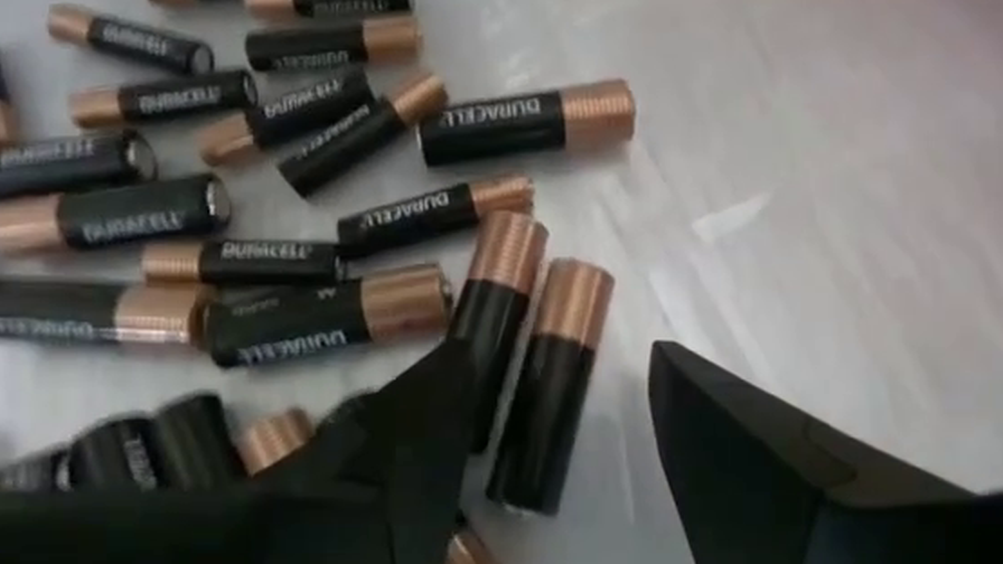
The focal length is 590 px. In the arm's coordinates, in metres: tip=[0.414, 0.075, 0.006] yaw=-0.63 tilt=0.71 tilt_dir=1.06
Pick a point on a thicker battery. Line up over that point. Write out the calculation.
Thicker battery: at (548, 389)
Where the gripper would land: (565, 368)
Offset right in the picture ≈ -0.003 m
Offset up in the picture ≈ -0.005 m
Picture right, in the arm's axes = (cos(yaw), sin(yaw)) = (cos(-0.63), sin(-0.63)) = (0.808, -0.589)
Picture up, in the arm's axes = (-sin(yaw), cos(yaw)) = (0.589, 0.808)
Move = offset right * picture right + offset up * picture up = -0.003 * (0.808, -0.589) + (-0.005) * (0.589, 0.808) = (-0.005, -0.002) m
Goal = tip + move = (0.414, 0.075) + (-0.005, -0.002) = (0.409, 0.073) m
Distance to move = sqrt((-0.005)^2 + (-0.002)^2) = 0.005 m
Lined up already (within 0.02 m)? 0.005 < 0.02, so yes
